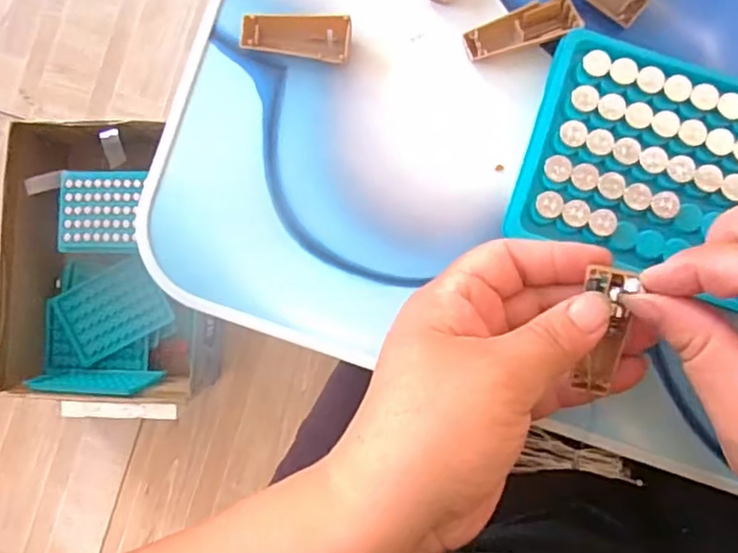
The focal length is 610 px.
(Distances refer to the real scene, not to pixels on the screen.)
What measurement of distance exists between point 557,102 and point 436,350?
123mm

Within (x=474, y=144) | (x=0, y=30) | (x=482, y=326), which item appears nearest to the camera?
(x=482, y=326)

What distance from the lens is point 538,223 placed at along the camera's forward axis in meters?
0.262

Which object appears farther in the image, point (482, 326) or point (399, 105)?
point (399, 105)

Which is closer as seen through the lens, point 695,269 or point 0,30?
point 695,269

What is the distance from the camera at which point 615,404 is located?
290 millimetres

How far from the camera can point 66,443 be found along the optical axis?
2.673 feet

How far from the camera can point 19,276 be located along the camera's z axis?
705 mm

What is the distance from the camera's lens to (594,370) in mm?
246

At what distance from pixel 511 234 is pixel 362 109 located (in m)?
0.088

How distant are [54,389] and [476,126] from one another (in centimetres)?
59.1

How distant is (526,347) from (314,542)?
95 millimetres

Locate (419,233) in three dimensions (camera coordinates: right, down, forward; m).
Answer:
(0.023, -0.020, 0.278)

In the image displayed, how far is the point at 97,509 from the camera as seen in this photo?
32.21 inches

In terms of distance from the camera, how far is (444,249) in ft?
0.912

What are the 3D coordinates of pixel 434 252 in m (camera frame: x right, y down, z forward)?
(0.029, -0.012, 0.278)

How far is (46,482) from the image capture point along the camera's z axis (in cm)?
81.6

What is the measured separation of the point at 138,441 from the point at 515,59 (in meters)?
0.729

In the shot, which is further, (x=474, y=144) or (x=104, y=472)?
(x=104, y=472)

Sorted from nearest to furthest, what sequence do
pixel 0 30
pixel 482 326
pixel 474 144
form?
1. pixel 482 326
2. pixel 474 144
3. pixel 0 30

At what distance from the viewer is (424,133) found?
0.910 ft

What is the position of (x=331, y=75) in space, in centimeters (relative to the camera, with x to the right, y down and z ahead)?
(-1.7, -9.3, 27.5)
